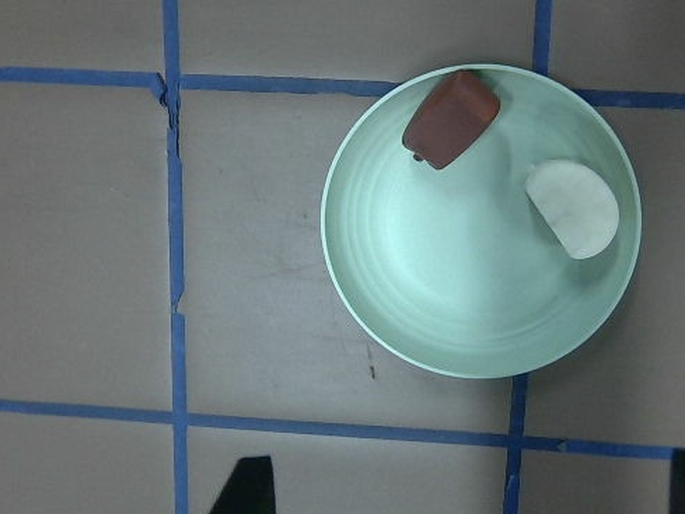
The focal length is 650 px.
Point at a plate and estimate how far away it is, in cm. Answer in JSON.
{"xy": [446, 264], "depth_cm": 43.3}
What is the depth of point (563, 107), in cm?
40.0
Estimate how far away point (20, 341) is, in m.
0.466
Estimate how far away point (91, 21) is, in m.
0.422
